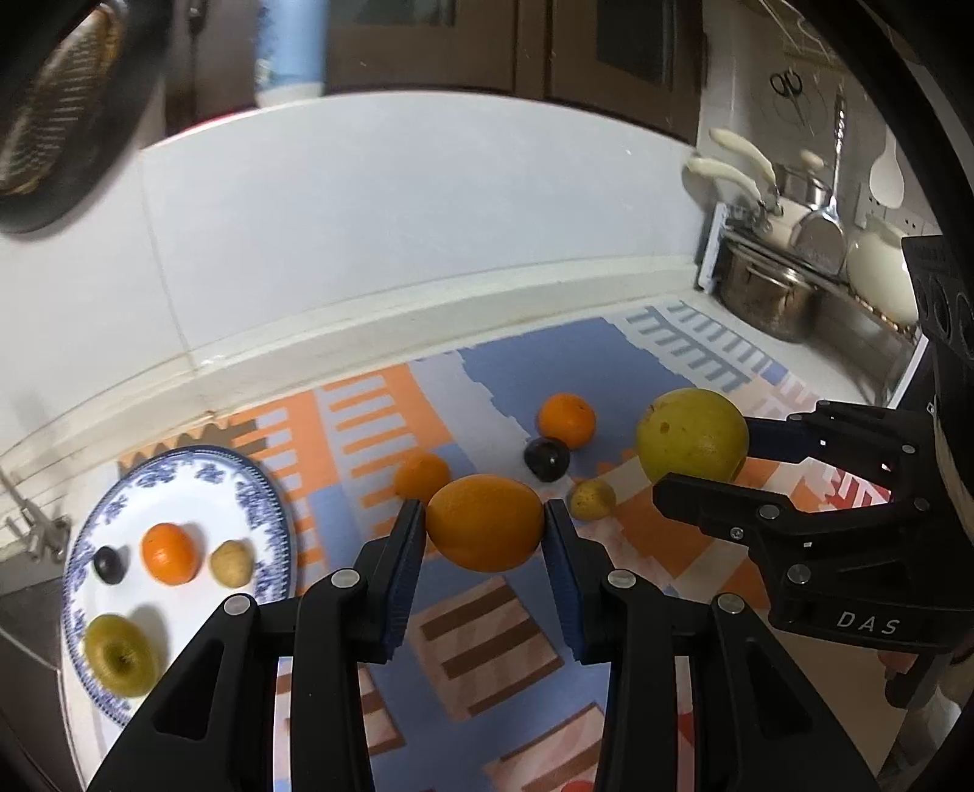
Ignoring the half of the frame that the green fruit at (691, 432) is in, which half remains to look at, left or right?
Left

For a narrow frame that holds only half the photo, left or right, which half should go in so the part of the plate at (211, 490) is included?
Left

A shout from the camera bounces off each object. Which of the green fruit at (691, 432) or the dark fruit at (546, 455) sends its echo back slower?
The dark fruit

